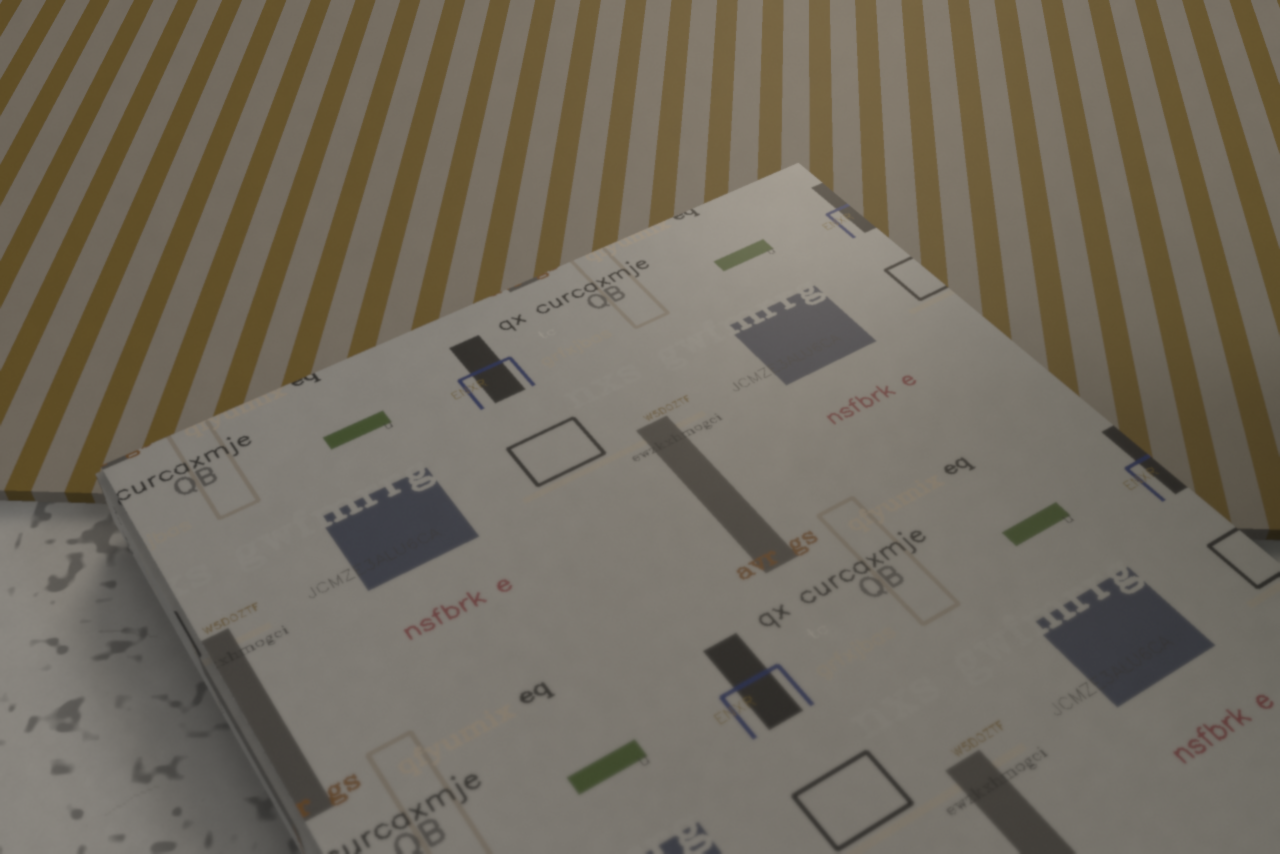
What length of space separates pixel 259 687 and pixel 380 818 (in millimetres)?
24

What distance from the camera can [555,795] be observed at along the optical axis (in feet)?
0.62

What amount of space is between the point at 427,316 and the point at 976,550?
0.10 m

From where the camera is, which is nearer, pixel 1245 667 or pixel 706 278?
pixel 1245 667

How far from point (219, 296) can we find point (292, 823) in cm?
10.4

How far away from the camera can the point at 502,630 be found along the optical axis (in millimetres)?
205

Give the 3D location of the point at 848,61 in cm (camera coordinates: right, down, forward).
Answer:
(3.8, -6.7, 30.7)

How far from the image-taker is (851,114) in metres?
0.29

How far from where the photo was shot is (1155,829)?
0.18 metres

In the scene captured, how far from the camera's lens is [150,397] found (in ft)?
0.82

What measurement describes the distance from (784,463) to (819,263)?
4.1 centimetres

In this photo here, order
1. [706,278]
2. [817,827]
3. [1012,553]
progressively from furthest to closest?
[706,278], [1012,553], [817,827]

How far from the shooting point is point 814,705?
0.20m

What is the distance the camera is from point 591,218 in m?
0.28

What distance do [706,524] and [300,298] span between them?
0.283ft

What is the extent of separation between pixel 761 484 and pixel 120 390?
0.10 metres

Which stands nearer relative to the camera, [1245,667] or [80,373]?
[1245,667]

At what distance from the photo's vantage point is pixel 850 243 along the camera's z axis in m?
0.25

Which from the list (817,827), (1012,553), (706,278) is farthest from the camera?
(706,278)

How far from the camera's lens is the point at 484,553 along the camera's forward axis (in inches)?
8.41

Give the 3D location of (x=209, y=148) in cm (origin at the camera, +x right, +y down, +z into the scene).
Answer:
(-7.6, -4.9, 29.4)

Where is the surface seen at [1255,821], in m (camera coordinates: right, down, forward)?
(0.068, 0.043, 0.184)
